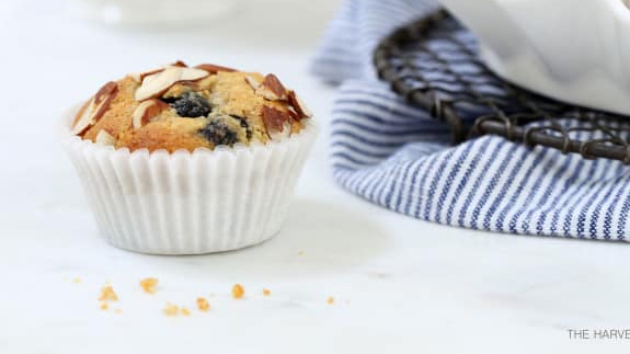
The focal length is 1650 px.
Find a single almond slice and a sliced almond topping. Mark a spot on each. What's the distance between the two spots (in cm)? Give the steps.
Single almond slice: pixel (94, 107), depth ≈ 48.5 cm
Sliced almond topping: pixel (167, 81), depth ≈ 48.3 cm
Gap in the image plane ≈ 2.3 cm
Depth gap = 48.5 - 48.3 = 0.2 cm
Straight-line distance = √(gap in the image plane² + depth gap²) = √(2.3² + 0.2²) = 2.3 cm
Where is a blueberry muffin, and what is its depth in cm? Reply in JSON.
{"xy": [189, 158], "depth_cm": 45.9}
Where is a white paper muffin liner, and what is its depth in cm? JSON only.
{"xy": [189, 192], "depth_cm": 46.4}
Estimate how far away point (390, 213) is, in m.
0.506
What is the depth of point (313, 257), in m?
0.475
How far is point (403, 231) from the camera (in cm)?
49.2
